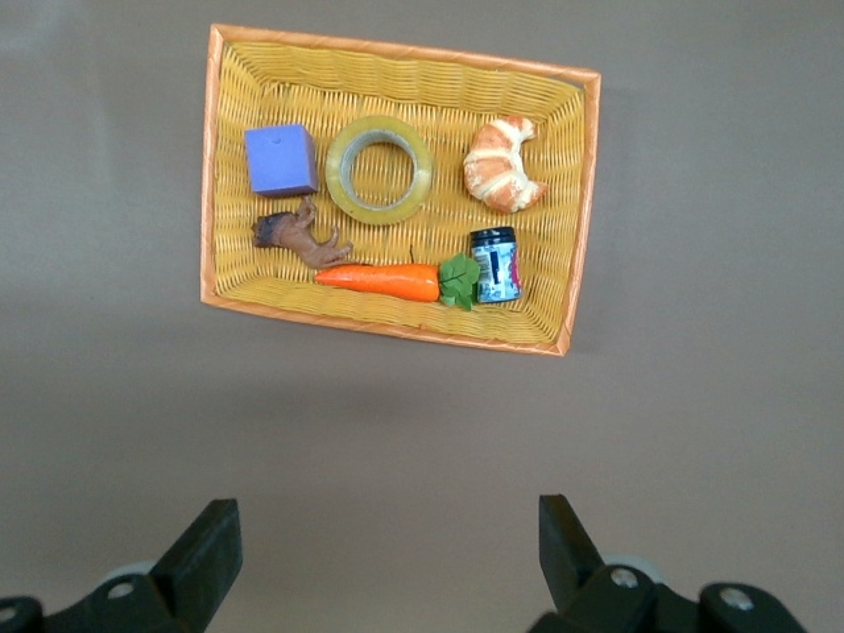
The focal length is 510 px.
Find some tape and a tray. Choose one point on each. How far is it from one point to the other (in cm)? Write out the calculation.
Tape: at (367, 131), depth ≈ 53.1 cm
Tray: at (271, 78), depth ≈ 56.1 cm
Difference in the image plane ≈ 13.1 cm
Depth difference = 56.1 - 53.1 = 3.0 cm
Total distance = √(difference in the image plane² + depth difference²) = √(13.1² + 3.0²) = 13.4 cm
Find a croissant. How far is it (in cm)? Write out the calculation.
Position in the image: (493, 170)
Edges: (491, 121), (512, 212)
Apparent size = √((512 - 491)² + (212 - 121)²) = 93 px
Physical size ≈ 9.7 cm
Depth = focal length · physical size / apparent size = 510 · 9.7 / 93 = 53.2 cm
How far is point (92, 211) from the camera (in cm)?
60.4
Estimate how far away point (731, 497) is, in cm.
60.6
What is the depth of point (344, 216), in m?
0.589
